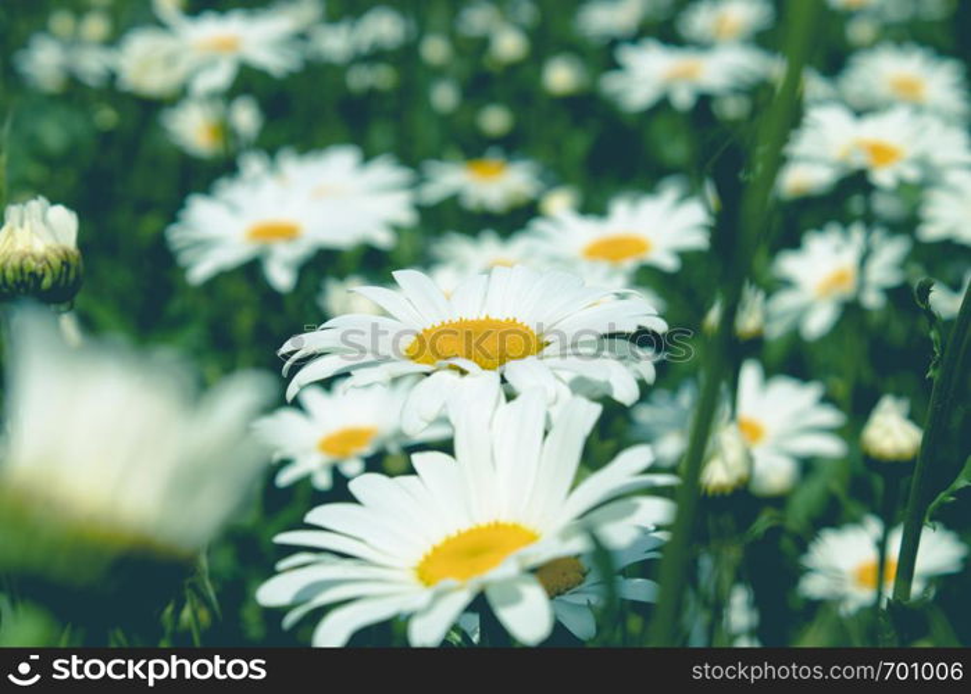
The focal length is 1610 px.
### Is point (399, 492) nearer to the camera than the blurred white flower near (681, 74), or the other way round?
Point (399, 492) is in front.

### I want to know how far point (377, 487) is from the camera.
8 in, roughly.

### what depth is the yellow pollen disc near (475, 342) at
Its depth is about 9 in.

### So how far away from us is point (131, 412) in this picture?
That's 5 in.

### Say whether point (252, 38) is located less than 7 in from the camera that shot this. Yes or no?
No

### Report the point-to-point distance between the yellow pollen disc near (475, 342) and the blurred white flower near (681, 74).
The distance is about 12 in.

